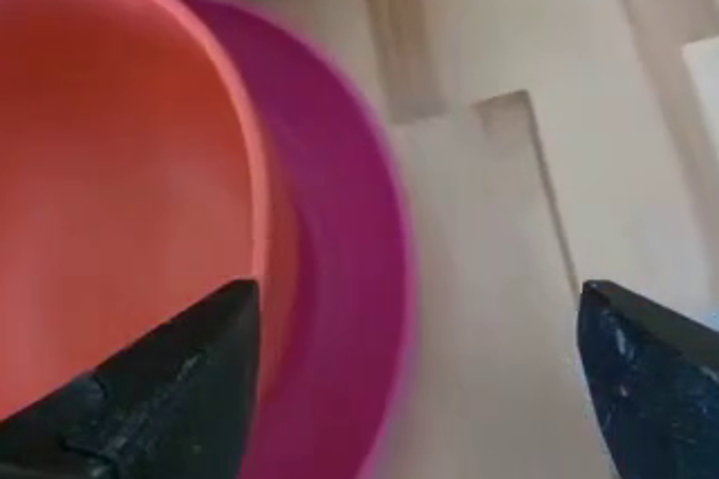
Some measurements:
Q1. Which way should I jog the tool to line it up with the plate near (341,332), left or right?
Options: right | left
A1. left

Q2. The plate near (341,332): how far above or below the gripper axis, as the wrist camera sees it?
Options: up: 46 millimetres | down: 46 millimetres
A2. down: 46 millimetres

Q3. Depth estimate for the plate near (341,332), please.
Options: 191 millimetres | 123 millimetres
A3. 191 millimetres

